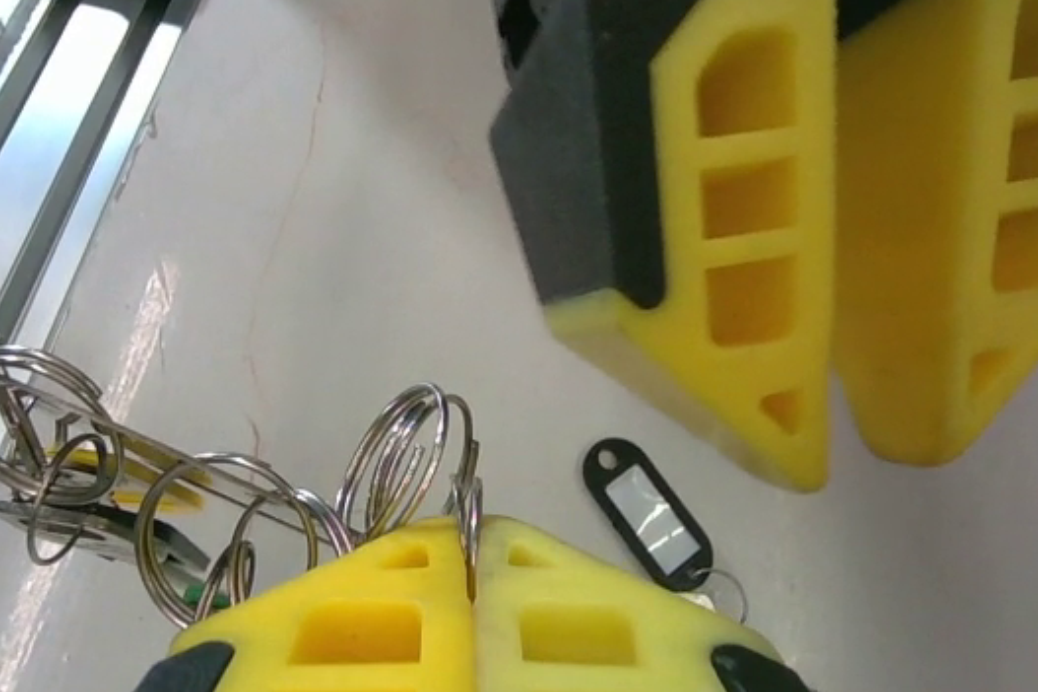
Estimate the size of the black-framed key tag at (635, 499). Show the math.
Physical size ≈ 4.9 cm
Endpoints: (595, 446), (701, 586)
Apparent size = sqrt((701 - 595)^2 + (586 - 446)^2) = 176 px
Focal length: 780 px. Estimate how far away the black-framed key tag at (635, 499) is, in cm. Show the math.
Distance = focal length * physical size / apparent size = 780 * 4.9 / 176 = 21.7 cm
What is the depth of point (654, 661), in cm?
6.2
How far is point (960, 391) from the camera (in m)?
0.093
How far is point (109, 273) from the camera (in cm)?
23.7
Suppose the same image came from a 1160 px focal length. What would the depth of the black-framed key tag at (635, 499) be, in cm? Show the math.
Distance = focal length * physical size / apparent size = 1160 * 4.9 / 176 = 32.3 cm
